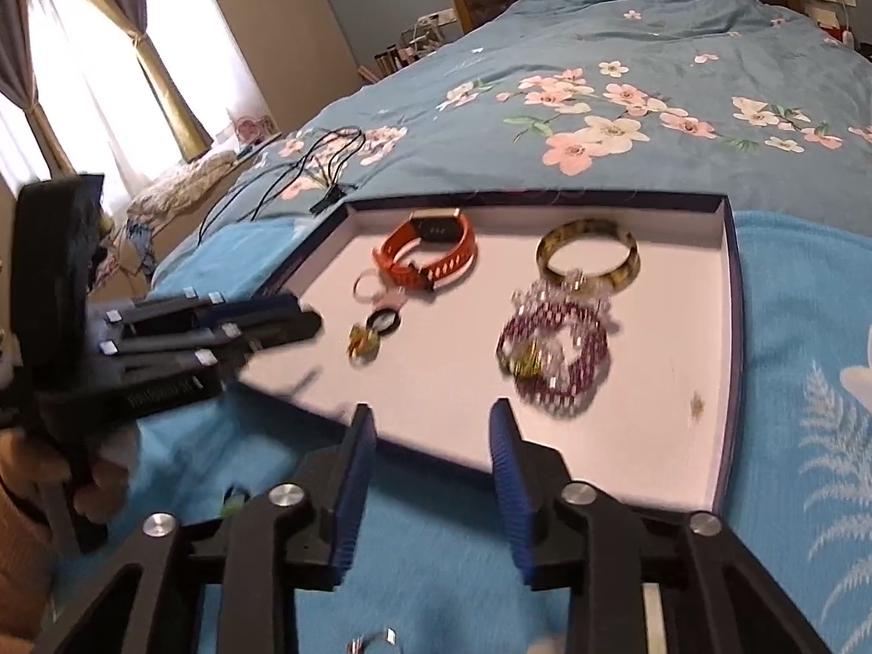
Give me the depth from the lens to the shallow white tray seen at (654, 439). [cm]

15 cm

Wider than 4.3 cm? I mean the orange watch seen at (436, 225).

yes

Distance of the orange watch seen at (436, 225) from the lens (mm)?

299 mm

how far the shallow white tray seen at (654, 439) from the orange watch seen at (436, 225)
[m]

0.20 m

